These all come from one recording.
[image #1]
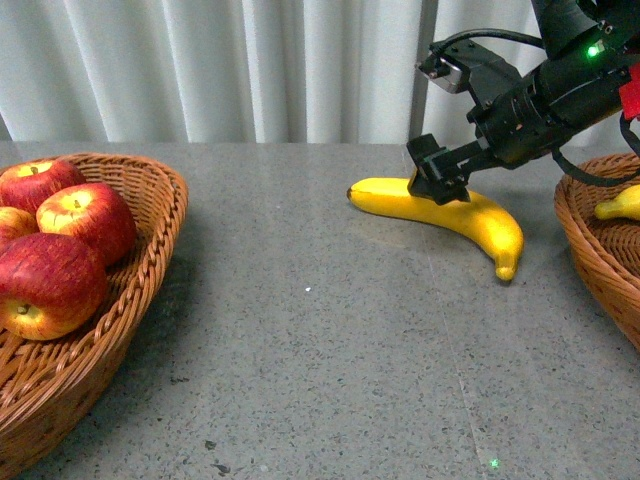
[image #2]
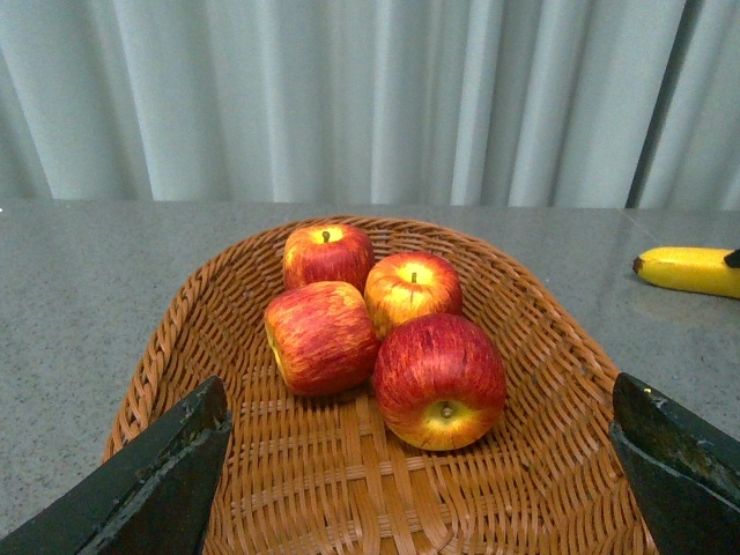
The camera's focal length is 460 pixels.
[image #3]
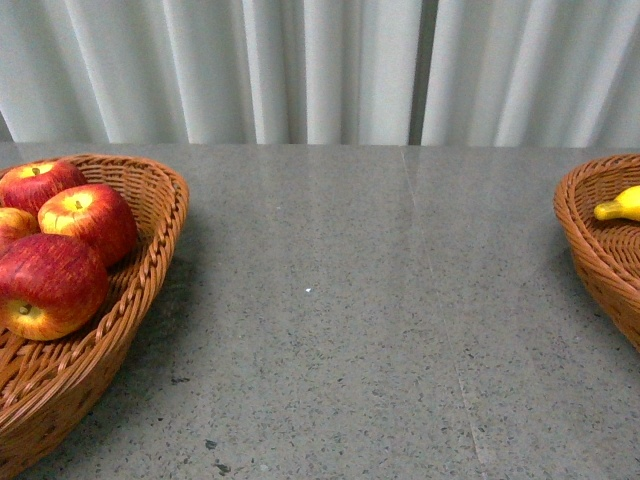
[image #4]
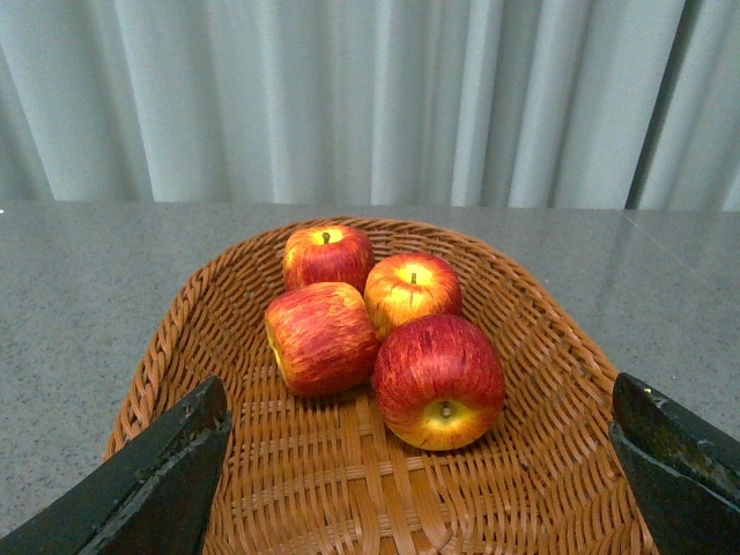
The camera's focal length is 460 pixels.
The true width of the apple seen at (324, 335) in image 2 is 6 centimeters.
